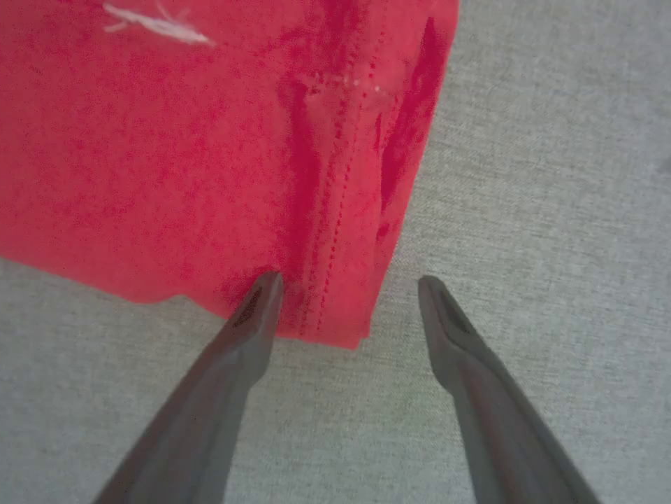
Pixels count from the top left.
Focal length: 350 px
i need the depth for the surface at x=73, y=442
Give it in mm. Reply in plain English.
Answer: The depth is 108 mm.
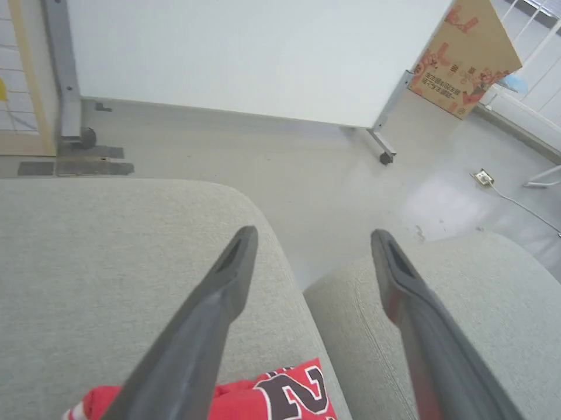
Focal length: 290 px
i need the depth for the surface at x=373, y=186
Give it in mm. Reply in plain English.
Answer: The depth is 1122 mm.
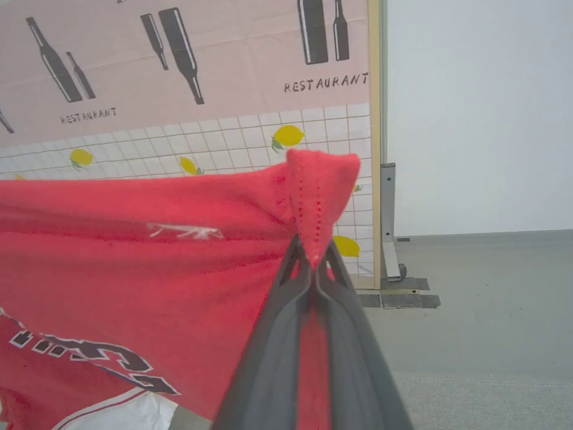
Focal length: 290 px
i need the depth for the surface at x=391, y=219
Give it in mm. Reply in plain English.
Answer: The depth is 945 mm.
